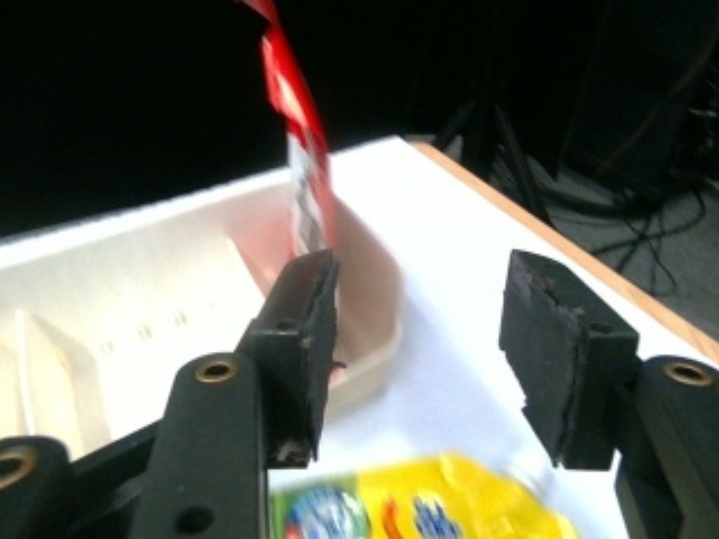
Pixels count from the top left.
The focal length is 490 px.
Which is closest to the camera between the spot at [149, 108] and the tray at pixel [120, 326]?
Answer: the tray at pixel [120, 326]
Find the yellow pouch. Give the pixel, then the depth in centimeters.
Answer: [437, 506], 24.7 cm
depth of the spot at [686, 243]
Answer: 141.0 cm
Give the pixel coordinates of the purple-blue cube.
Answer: The camera can't see the purple-blue cube from here.
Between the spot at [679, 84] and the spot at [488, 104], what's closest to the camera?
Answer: the spot at [679, 84]
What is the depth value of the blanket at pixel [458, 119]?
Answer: I don't see the blanket anywhere in the frame.
